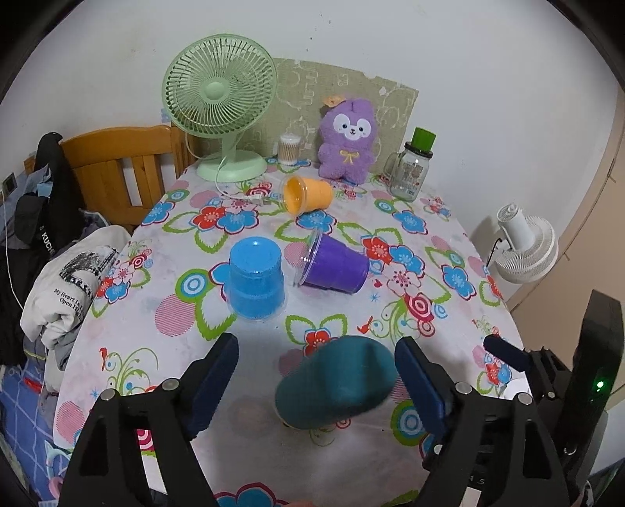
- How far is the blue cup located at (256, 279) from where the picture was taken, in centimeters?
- 23 cm from the camera.
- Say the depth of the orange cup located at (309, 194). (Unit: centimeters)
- It's roughly 39 cm from the lens.
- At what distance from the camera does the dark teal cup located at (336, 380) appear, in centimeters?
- Approximately 13 cm.
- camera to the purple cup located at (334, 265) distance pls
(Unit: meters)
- I'd say 0.28 m.
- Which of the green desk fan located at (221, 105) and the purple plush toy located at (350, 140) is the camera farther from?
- The farther one is the purple plush toy.
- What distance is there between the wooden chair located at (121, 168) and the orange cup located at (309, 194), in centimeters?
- I get 68 cm.
